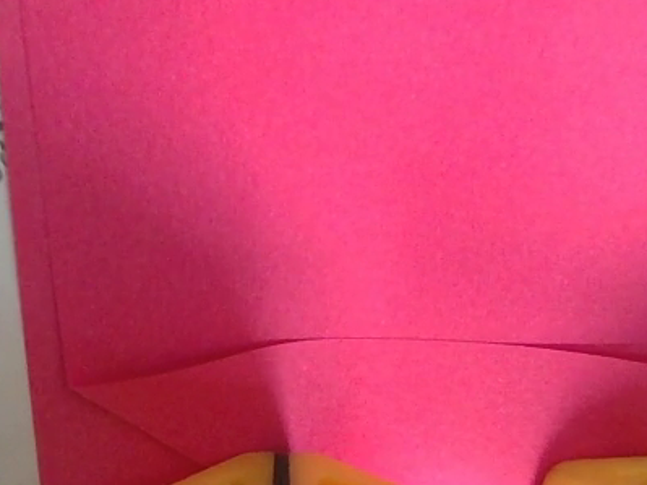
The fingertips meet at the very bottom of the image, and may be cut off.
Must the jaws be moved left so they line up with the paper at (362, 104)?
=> No.
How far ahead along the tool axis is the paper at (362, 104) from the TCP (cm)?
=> 1.3 centimetres.
